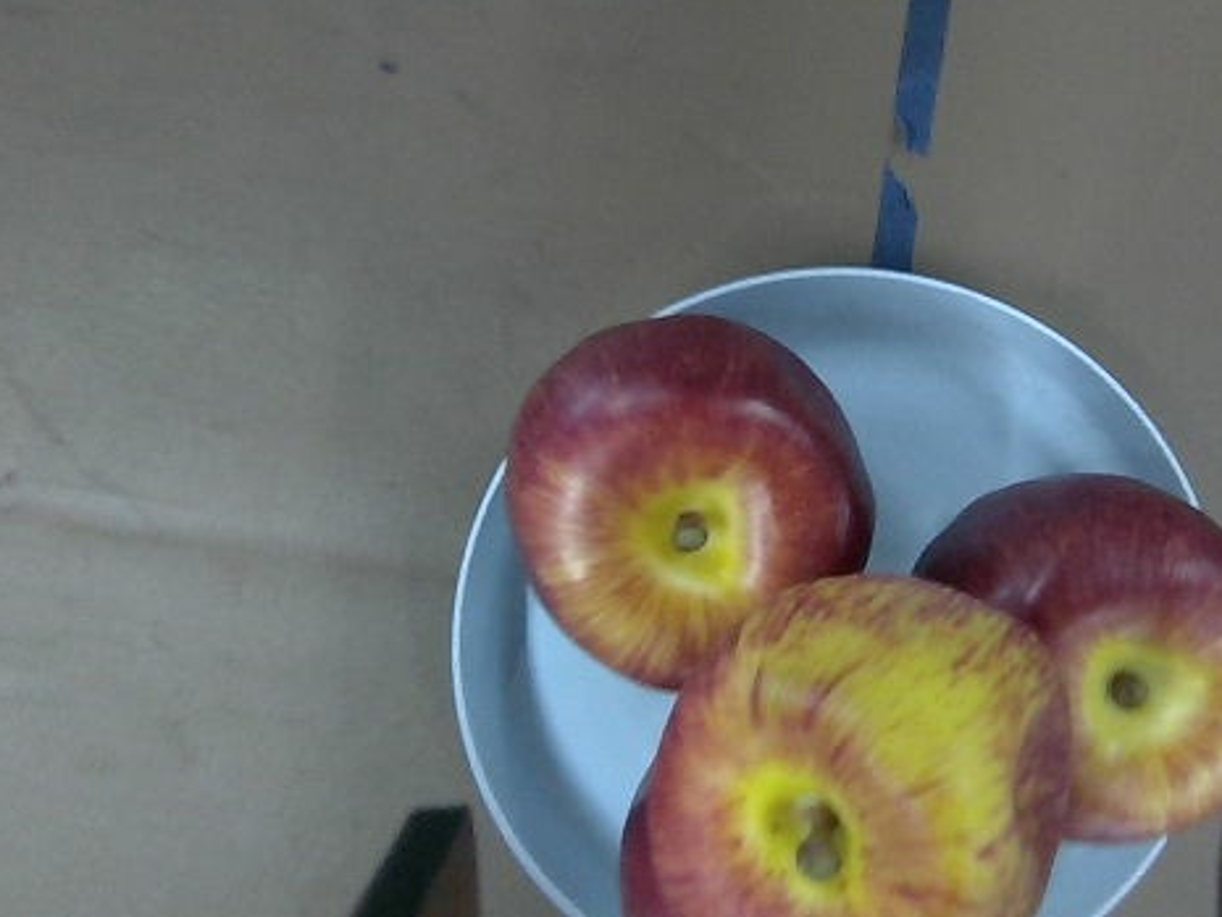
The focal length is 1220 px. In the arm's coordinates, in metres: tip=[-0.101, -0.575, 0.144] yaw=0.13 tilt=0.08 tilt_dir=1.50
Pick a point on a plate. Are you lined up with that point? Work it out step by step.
Plate: at (955, 342)
Going straight down, the gripper lands at: (830, 772)
Offset right in the picture ≈ 0.039 m
Offset up in the picture ≈ 0.066 m
Picture right, in the arm's axes = (cos(yaw), sin(yaw)) = (cos(0.13), sin(0.13)) = (0.992, 0.130)
Picture up, in the arm's axes = (-sin(yaw), cos(yaw)) = (-0.130, 0.992)
Move = offset right × picture right + offset up × picture up = 0.039 × (0.992, 0.130) + 0.066 × (-0.130, 0.992) = (0.030, 0.071) m
Goal = tip + move = (-0.101, -0.575) + (0.030, 0.071) = (-0.071, -0.504) m
Length of the move = √(0.030² + 0.071²) = 0.077 m
Lined up (within 0.02 m)? 0.077 ≥ 0.02, so no
